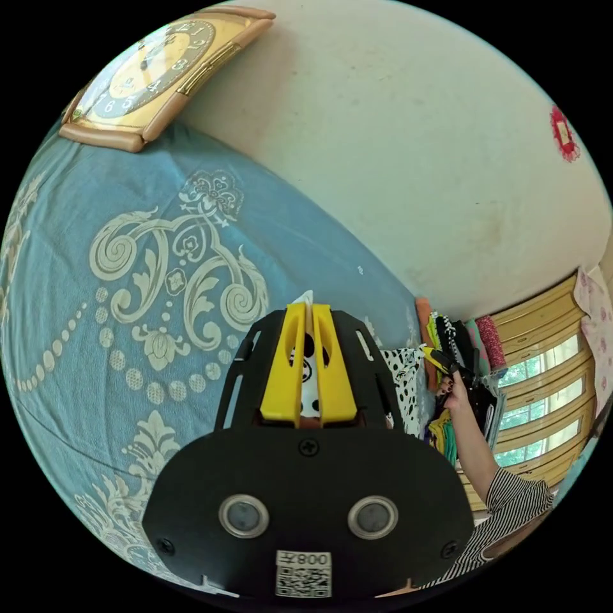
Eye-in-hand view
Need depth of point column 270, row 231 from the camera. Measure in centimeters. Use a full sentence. From where the picture was taken, point column 270, row 231 is about 28.8 centimeters away.
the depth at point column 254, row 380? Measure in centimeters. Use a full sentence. Along the camera's viewing axis, point column 254, row 380 is 7.2 centimeters out.
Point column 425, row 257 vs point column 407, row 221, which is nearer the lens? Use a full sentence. Of point column 425, row 257 and point column 407, row 221, the lower depth value goes to point column 407, row 221.
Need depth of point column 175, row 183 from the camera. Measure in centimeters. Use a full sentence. From the lens, point column 175, row 183 is about 18.5 centimeters away.
